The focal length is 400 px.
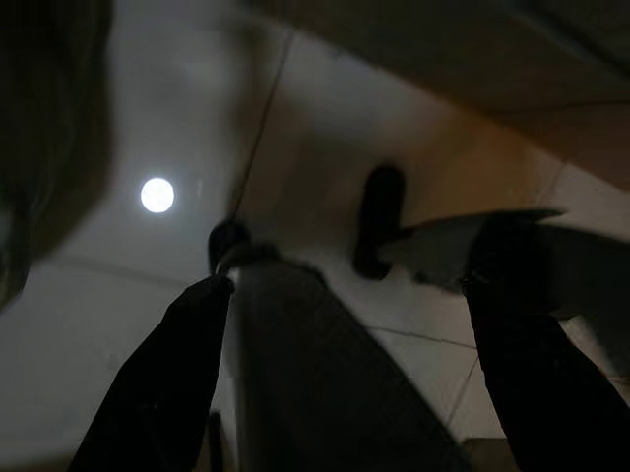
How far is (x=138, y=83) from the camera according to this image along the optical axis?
0.501 metres

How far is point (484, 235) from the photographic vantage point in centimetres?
31.9

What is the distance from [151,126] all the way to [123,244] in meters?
0.162

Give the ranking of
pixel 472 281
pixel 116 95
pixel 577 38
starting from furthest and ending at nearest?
pixel 116 95 → pixel 577 38 → pixel 472 281

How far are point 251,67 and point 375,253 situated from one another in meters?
0.318

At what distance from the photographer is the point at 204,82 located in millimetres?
525

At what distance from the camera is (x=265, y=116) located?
55.7 cm

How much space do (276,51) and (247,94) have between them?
70mm

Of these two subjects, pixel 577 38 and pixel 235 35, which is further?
pixel 235 35

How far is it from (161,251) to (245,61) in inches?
11.12

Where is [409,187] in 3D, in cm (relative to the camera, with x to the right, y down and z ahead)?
(14.4, -7.6, 64.1)

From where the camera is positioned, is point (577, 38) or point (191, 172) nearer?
point (577, 38)

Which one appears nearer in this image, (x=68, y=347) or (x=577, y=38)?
(x=577, y=38)

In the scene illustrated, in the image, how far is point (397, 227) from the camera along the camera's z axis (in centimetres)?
63.9

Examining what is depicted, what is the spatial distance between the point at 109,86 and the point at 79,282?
0.259 metres

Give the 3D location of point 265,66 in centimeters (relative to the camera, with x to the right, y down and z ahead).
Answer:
(-7.2, -22.8, 54.2)

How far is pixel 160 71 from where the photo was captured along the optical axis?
0.506 metres

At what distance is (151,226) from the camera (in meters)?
0.549

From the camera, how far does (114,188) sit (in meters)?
0.522

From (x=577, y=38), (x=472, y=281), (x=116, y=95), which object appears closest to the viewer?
(x=472, y=281)

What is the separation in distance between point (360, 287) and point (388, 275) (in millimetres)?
52

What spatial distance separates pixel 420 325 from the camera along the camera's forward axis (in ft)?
2.331

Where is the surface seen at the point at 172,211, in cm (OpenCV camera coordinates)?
(-20.0, -3.2, 55.2)
